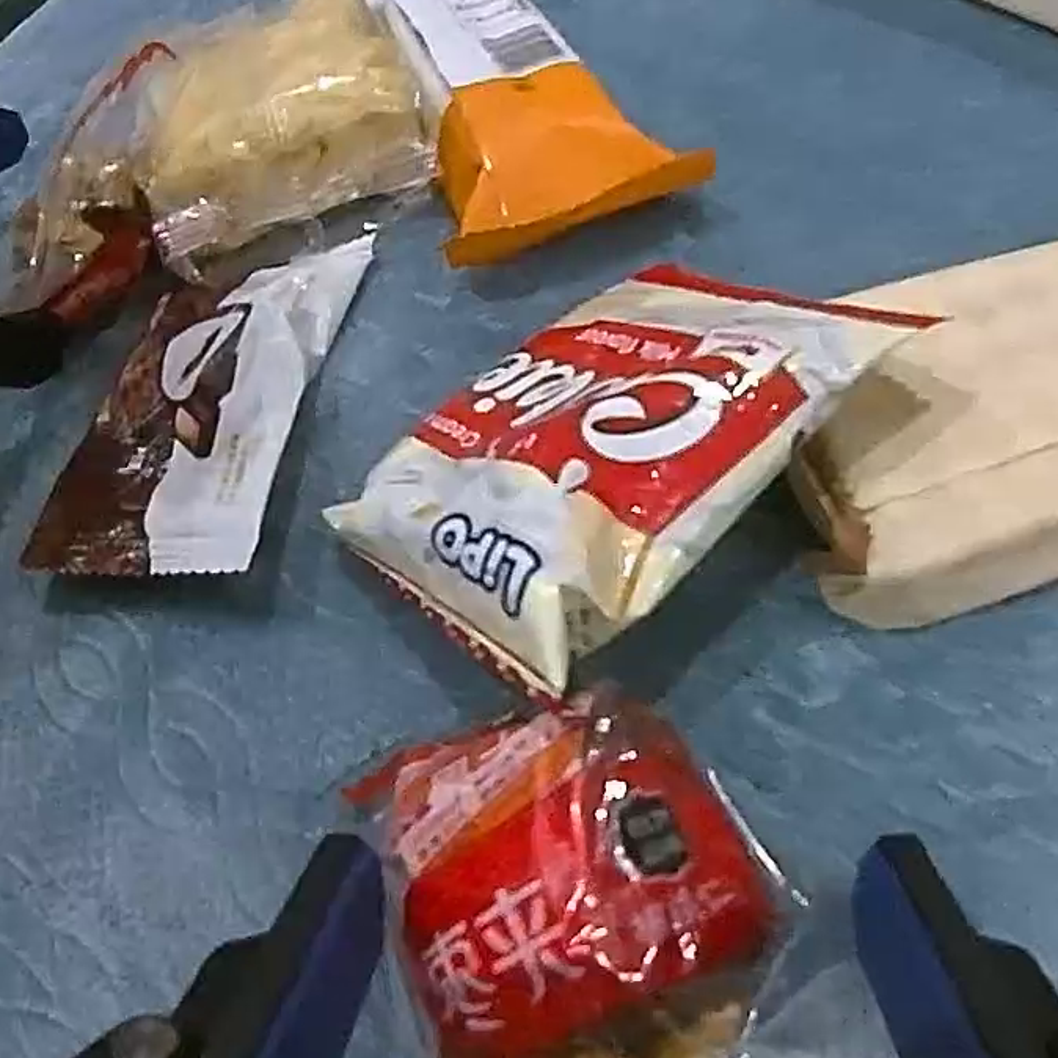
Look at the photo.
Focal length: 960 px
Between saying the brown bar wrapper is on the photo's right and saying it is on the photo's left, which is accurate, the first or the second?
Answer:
the second
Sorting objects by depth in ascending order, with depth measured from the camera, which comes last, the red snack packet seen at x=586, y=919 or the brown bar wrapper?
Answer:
the brown bar wrapper
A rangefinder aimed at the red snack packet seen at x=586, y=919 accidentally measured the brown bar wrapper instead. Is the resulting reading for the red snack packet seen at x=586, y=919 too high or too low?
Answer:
too high
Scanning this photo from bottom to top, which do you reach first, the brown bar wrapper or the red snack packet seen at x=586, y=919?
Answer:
the red snack packet
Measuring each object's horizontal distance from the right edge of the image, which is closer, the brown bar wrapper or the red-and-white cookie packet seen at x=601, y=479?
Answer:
the red-and-white cookie packet
